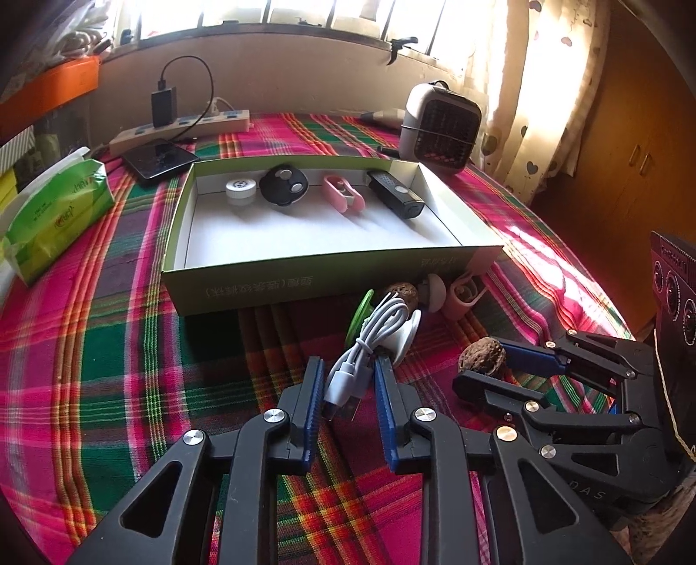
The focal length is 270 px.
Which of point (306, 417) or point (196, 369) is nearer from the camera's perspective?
point (306, 417)

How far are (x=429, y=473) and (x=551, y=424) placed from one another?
2.75 inches

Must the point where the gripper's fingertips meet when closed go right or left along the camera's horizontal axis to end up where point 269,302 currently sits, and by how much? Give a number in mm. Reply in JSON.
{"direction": "left", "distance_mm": 46}

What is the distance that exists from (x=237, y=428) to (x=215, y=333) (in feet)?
0.182

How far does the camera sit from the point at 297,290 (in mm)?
152

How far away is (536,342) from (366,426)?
6.10 inches

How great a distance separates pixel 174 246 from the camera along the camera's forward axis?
13.2cm

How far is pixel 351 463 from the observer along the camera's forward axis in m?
0.108

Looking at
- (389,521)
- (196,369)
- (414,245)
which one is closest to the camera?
(389,521)

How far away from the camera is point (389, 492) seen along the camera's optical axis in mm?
101

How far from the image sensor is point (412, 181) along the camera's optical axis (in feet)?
0.950

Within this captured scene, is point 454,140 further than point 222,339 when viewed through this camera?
Yes

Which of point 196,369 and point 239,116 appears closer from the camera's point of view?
point 196,369

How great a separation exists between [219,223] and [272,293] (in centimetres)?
9.6

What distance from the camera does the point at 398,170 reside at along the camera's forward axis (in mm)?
273

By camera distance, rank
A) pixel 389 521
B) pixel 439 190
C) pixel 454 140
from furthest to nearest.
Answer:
pixel 454 140 → pixel 439 190 → pixel 389 521

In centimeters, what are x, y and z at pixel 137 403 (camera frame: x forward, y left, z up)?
(9.9, 11.0, -5.6)

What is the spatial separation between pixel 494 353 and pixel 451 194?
0.170 meters

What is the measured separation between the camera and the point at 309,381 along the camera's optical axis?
9.9 centimetres

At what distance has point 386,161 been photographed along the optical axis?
260mm

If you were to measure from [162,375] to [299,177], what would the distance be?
189 millimetres

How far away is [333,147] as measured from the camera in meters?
0.350

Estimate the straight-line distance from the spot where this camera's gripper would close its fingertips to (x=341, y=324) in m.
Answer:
0.033

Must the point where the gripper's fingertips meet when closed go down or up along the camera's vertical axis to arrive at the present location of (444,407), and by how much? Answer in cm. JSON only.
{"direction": "down", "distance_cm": 2.8}

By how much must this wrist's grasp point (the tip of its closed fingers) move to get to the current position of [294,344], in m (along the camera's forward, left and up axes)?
(0.013, 0.029, 0.008)

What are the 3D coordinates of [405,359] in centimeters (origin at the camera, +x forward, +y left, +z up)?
(15.1, -3.3, -3.7)

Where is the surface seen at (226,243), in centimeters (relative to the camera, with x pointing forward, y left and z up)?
(18.0, 8.9, 3.8)
